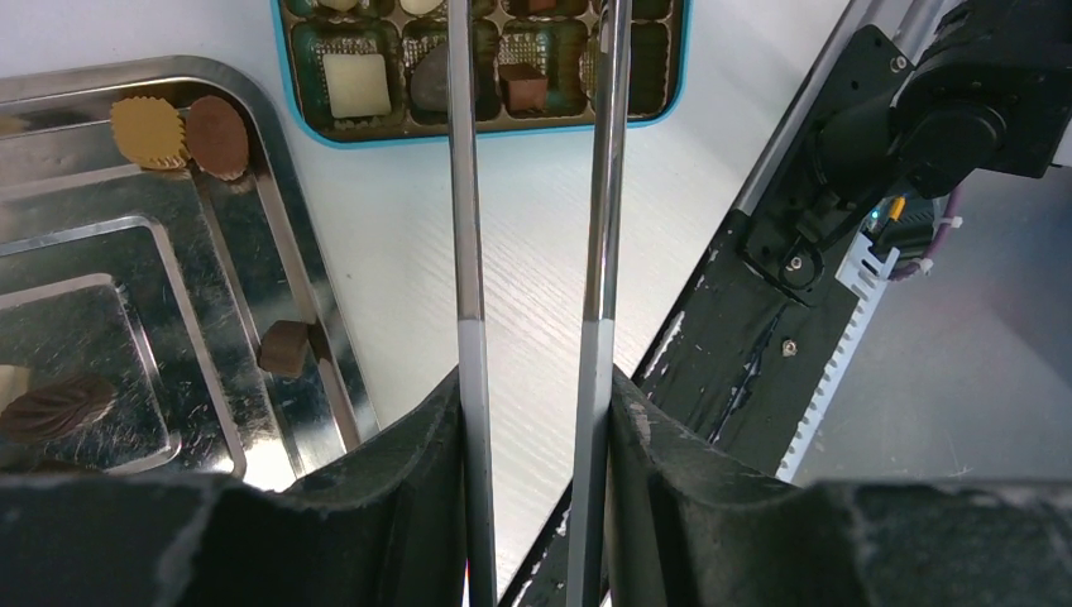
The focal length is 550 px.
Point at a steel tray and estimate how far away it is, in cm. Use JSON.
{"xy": [158, 262], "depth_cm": 24.9}
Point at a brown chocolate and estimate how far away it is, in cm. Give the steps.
Location: (522, 79)
Edge pixels: (522, 63), (525, 110)
Span in pixels = √((525 - 522)² + (110 - 63)²) = 47 px
Real span ≈ 2.4 cm
Distance from the camera = focal length · real span / span in pixels = 550 · 2.4 / 47 = 28.1 cm
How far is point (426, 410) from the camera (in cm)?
10.8
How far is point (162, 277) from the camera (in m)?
0.249
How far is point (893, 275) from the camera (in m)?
0.387
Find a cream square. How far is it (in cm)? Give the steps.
Location: (355, 72)
Edge pixels: (352, 55), (361, 116)
Span in pixels = √((361 - 352)² + (116 - 55)²) = 62 px
Real span ≈ 2.9 cm
Distance from the camera = focal length · real span / span in pixels = 550 · 2.9 / 62 = 25.7 cm
